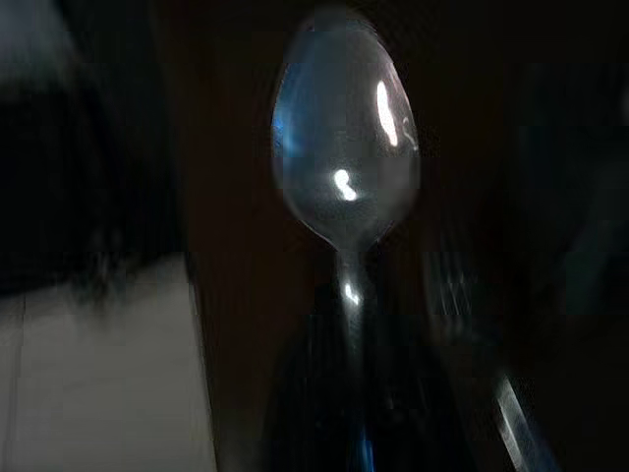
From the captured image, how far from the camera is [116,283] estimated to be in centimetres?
84.4

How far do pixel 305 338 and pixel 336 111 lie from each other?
0.07 meters

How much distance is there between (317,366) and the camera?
0.07 meters

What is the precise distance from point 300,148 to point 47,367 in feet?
3.01

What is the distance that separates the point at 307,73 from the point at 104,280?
2.770ft

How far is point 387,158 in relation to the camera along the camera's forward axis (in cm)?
11.2

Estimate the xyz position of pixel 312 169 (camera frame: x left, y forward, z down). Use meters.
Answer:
(0.002, 0.112, -0.018)

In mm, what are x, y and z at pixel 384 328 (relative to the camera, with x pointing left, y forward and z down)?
(-13, 81, 19)

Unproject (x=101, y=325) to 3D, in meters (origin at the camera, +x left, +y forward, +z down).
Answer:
(0.455, 0.836, 0.188)

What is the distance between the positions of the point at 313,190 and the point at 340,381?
0.06m

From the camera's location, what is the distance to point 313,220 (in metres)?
0.11

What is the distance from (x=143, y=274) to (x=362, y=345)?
0.91 m

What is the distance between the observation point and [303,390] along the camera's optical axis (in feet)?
0.23

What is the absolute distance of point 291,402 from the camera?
0.07m

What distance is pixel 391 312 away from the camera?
0.09m

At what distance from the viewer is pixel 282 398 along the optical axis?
7.2 centimetres

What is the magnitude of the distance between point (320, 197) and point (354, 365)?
0.05 m

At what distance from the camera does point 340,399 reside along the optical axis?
0.07 m
